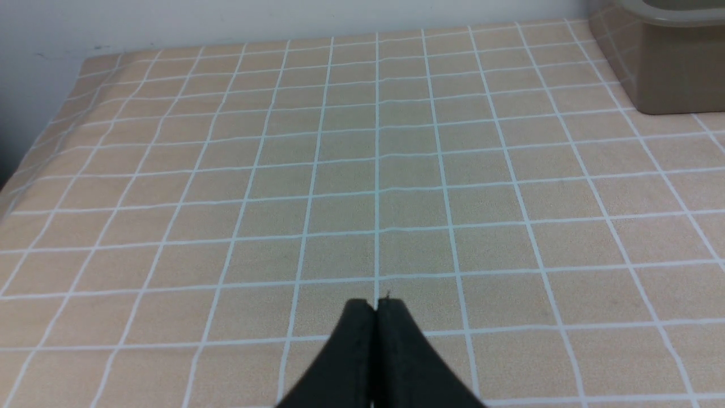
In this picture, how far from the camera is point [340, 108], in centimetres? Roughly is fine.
45 cm
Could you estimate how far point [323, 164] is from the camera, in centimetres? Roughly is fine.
39 cm
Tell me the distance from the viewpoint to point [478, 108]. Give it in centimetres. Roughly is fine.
43 cm
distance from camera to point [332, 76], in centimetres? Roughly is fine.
49 cm
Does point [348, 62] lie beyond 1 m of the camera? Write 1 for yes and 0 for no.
0
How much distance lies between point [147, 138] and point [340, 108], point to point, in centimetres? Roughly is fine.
17 cm
